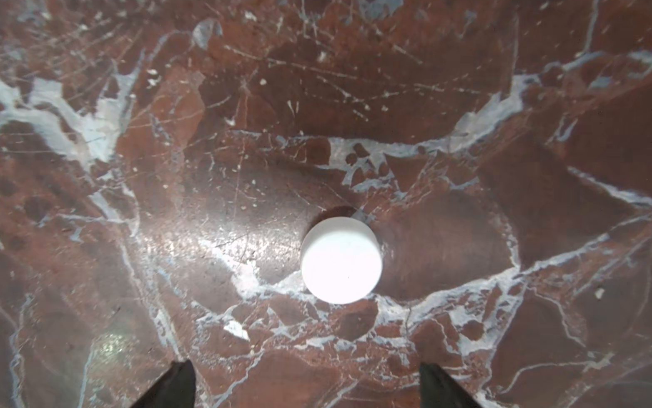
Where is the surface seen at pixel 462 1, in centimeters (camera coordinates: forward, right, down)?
(11.3, 5.1, -7.1)

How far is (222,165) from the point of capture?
0.127 metres

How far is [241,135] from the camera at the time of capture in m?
0.123

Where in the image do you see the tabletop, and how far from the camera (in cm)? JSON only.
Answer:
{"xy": [86, 265], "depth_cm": 13.9}

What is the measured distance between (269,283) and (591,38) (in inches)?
6.69

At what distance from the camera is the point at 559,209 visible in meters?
0.144

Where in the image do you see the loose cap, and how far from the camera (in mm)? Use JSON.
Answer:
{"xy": [341, 261], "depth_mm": 134}

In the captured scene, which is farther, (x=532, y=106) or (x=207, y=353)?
(x=207, y=353)

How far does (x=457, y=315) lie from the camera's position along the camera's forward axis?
0.533 ft

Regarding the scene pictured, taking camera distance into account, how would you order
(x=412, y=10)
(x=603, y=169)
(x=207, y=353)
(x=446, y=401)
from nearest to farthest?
(x=446, y=401), (x=412, y=10), (x=603, y=169), (x=207, y=353)

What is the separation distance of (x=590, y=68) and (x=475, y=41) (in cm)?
4.9

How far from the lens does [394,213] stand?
14.0 centimetres

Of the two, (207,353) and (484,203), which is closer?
(484,203)

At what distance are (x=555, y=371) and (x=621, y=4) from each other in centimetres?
17.9

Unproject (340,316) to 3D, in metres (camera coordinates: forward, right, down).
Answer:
(0.159, 0.008, 0.059)

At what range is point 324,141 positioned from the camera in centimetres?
12.6

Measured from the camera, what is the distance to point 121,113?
117 mm

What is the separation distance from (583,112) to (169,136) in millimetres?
179

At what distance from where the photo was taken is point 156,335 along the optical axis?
15.6 cm
